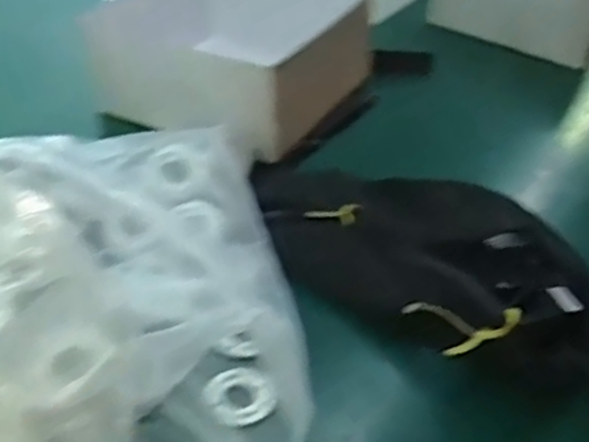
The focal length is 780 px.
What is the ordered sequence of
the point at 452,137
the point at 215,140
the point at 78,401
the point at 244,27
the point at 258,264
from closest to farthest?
the point at 78,401 → the point at 258,264 → the point at 215,140 → the point at 244,27 → the point at 452,137

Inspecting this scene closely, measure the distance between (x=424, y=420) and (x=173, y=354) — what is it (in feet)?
0.62

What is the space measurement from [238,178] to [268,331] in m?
0.17

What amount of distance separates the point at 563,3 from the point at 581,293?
43.5 cm

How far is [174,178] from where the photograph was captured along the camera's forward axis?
62.7 centimetres

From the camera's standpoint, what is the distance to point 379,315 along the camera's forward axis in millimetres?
573

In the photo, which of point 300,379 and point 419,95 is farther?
point 419,95

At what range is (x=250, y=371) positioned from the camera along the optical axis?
522mm

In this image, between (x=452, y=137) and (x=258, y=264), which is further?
(x=452, y=137)

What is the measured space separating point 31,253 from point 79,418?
0.334 ft

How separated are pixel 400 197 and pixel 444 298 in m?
0.16

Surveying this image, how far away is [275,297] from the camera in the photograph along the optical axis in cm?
53.8

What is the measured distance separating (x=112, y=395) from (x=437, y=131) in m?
0.67

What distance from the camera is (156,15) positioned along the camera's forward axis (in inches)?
37.81

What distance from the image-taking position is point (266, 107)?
67.9cm

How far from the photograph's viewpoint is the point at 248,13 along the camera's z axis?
2.873 feet

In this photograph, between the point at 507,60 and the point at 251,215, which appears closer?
the point at 251,215

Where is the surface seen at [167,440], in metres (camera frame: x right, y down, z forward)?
(-0.079, 0.136, 0.483)

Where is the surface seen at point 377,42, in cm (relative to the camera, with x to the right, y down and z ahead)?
(11.5, -24.7, 108.0)

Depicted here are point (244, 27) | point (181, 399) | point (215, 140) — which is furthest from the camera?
point (244, 27)

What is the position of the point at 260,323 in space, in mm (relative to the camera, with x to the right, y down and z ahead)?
(-21, 64, 485)

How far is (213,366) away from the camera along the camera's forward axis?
52.7 cm

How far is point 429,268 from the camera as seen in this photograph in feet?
1.81
